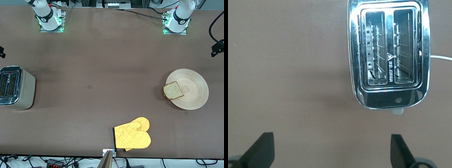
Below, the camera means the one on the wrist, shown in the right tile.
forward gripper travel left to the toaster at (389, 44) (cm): 22.2
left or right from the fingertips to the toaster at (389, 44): right
